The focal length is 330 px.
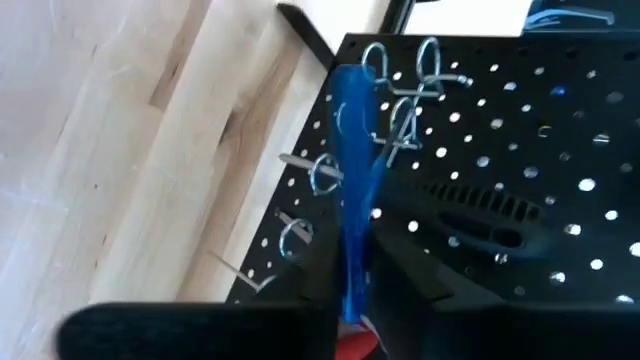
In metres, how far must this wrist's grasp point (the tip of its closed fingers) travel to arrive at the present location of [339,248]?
0.021

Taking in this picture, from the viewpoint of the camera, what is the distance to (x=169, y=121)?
20.0cm

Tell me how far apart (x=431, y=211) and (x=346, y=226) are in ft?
0.249

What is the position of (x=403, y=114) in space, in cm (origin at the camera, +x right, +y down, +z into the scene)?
(5.4, -4.7, 22.1)

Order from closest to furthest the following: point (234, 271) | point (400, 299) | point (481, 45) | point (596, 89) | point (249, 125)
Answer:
point (400, 299), point (596, 89), point (481, 45), point (249, 125), point (234, 271)

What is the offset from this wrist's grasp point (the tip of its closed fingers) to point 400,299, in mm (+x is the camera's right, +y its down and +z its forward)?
(6, 8, -37)

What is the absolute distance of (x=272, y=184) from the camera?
0.947 feet

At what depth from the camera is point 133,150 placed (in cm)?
18.8

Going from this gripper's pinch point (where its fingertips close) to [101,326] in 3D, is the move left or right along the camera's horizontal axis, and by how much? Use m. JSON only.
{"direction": "left", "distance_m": 0.035}

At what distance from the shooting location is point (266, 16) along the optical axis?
23.7cm

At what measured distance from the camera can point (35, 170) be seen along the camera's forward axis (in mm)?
154

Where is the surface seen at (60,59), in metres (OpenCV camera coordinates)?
(-0.124, -0.058, 0.151)

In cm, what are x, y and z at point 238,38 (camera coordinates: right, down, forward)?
(-6.0, -10.0, 22.3)

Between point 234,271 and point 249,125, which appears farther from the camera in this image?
point 234,271

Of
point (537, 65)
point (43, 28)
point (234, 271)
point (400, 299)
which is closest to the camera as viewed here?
point (400, 299)

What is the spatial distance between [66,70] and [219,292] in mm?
191

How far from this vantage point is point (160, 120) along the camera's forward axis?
0.195 metres

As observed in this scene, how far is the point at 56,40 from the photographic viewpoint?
148 mm

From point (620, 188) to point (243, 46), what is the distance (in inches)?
9.14

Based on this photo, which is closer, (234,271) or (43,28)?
(43,28)

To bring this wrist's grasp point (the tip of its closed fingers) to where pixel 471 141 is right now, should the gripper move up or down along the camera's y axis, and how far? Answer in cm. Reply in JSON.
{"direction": "up", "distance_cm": 4.3}

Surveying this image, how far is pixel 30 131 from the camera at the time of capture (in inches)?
5.86

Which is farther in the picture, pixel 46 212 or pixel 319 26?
pixel 319 26

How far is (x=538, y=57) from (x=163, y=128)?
230 millimetres

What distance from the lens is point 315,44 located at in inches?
10.82

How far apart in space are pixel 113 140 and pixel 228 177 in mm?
84

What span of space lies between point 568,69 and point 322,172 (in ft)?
0.506
